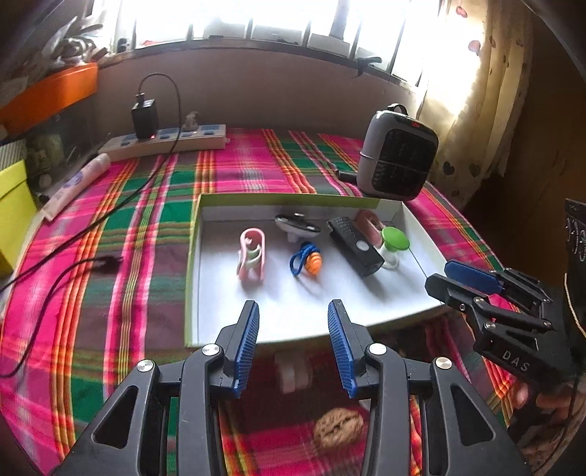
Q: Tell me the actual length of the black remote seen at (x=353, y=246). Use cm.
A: 6.9
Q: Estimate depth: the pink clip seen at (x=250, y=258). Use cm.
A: 18.6
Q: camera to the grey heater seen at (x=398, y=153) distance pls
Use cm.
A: 26.7
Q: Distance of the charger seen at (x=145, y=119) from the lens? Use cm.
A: 27.9
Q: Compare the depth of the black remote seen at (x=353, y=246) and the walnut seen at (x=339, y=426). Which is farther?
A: black remote
